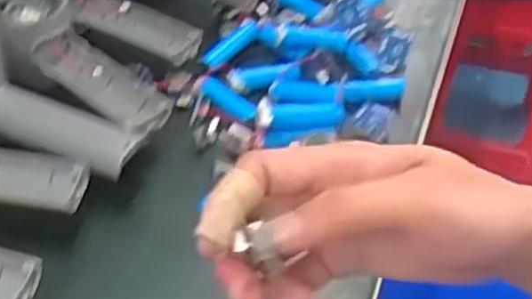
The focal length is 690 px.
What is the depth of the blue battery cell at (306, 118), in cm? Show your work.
Opposite edges: (257, 116), (344, 117)
True span ≈ 5.6 cm
Span in the image = √((344 − 257)² + (117 − 116)²) = 87 px
Distance = focal length × true span / span in the image = 690 × 5.6 / 87 = 44.4 cm
